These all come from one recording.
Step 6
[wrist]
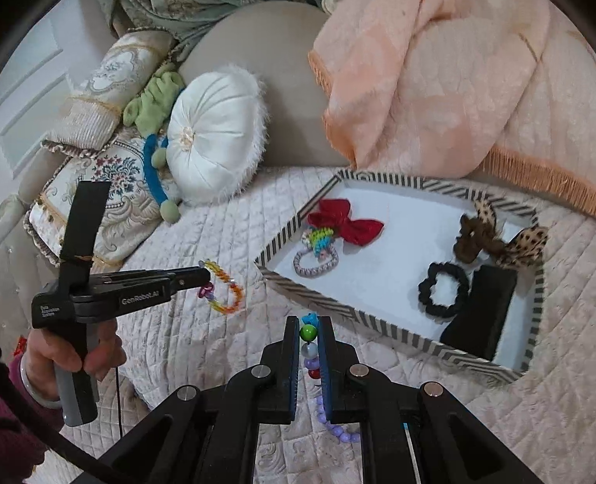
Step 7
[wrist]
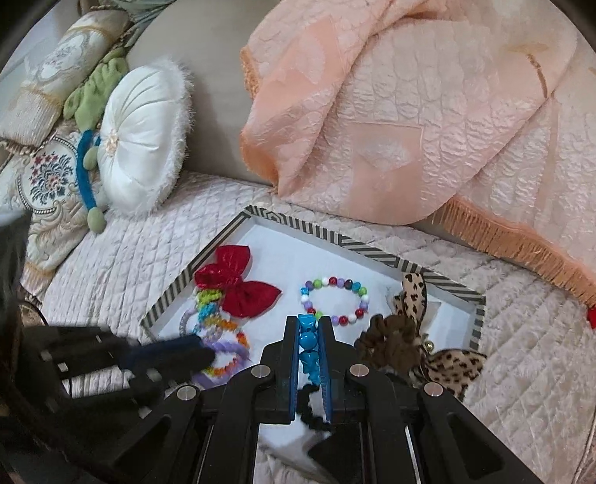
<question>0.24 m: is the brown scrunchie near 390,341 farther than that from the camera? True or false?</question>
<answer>false</answer>
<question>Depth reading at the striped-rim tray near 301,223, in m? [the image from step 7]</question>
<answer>0.302 m</answer>
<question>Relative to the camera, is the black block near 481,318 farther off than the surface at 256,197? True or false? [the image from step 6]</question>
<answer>false</answer>
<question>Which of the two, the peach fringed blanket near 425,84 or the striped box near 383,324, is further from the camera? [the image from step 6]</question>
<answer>the peach fringed blanket</answer>
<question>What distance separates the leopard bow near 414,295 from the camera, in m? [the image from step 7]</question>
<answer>0.216 m</answer>
